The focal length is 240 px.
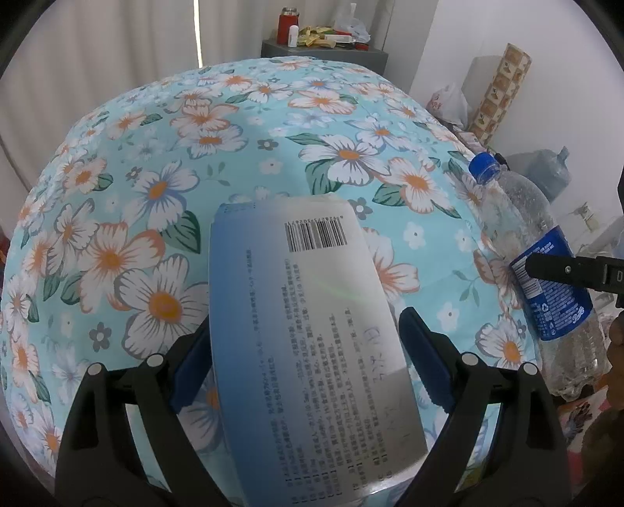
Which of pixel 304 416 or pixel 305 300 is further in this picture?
pixel 305 300

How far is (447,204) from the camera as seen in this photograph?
19.4cm

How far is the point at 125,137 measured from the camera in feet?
0.68

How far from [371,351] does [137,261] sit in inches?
6.19

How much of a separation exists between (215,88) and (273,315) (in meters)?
0.35

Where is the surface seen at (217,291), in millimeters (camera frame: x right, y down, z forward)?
(-38, 16, 89)

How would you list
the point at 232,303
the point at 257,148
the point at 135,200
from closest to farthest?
the point at 232,303, the point at 135,200, the point at 257,148

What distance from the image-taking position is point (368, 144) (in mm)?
224

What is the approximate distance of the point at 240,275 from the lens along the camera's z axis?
0.09 m

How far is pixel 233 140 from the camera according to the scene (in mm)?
210

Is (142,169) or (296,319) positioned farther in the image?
(142,169)

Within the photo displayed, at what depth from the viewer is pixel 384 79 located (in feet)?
1.22

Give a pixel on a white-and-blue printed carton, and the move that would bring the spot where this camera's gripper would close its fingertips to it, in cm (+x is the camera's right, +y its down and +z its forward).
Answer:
(312, 339), offset (0.0, -0.2, -4.7)

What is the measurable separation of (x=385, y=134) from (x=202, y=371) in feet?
0.89

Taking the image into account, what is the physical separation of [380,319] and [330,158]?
0.517 feet

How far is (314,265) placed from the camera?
10.0 centimetres

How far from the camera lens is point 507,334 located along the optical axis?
13.5 centimetres

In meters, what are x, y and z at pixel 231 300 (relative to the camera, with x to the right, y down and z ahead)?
(-0.031, 0.019, 0.088)
